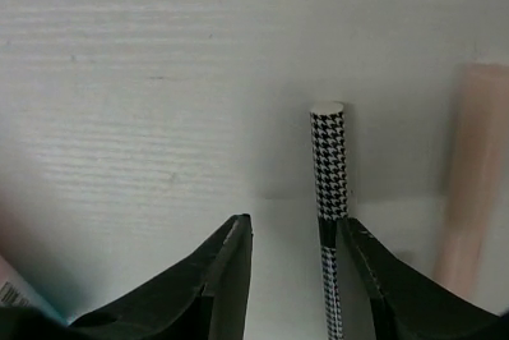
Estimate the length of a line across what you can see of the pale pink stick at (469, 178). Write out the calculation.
Actual span ≈ 1.4 cm
Edge pixels: (450, 175), (499, 184)
Span in pixels = √((499 − 450)² + (184 − 175)²) = 50 px
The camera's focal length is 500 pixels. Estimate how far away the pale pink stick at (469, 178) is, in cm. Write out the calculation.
Distance from the camera = focal length × actual span / span in pixels = 500 × 1.4 / 50 = 14.0 cm
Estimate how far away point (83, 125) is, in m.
0.149
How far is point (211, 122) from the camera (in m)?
0.147
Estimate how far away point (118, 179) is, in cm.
15.7
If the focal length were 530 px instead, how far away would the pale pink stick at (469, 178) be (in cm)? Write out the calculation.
Distance from the camera = focal length × actual span / span in pixels = 530 × 1.4 / 50 = 14.8 cm
